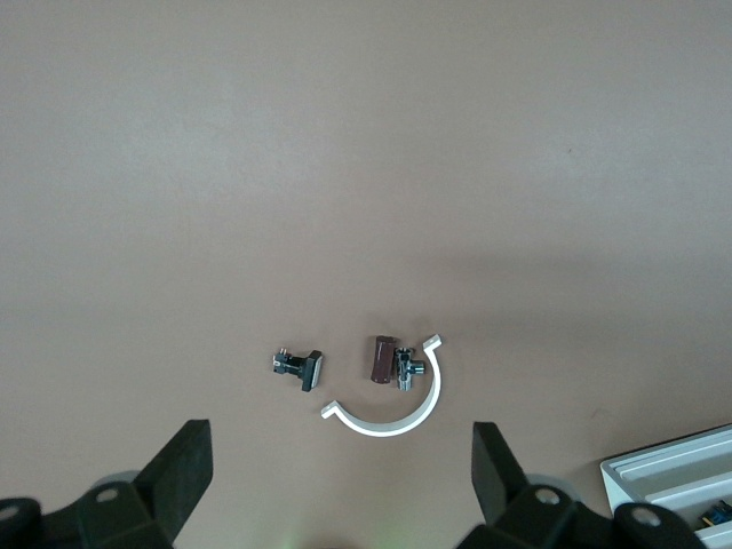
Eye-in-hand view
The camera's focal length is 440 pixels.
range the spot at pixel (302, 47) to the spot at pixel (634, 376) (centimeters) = 64.8
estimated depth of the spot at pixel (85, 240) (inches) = 23.2
